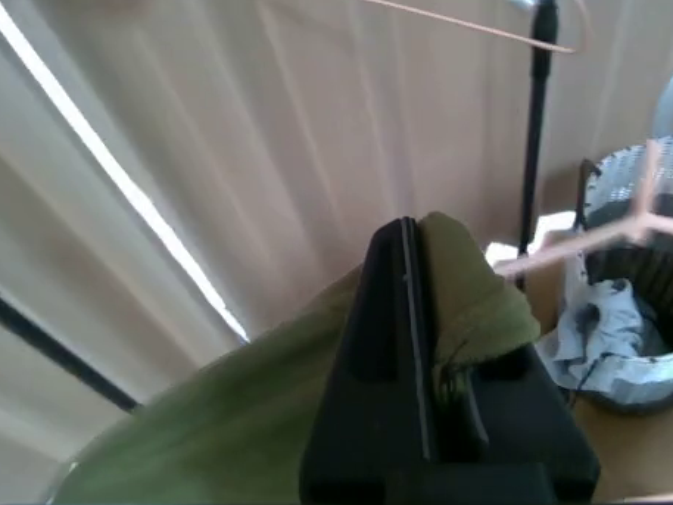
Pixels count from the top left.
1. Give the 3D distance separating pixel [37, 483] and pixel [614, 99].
156.6 centimeters
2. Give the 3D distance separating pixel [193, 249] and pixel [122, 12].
36.9 centimeters
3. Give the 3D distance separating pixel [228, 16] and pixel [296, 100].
16.4 centimeters
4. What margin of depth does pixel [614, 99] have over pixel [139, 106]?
36.2 centimeters
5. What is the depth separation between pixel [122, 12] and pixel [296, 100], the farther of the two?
15.3 centimeters
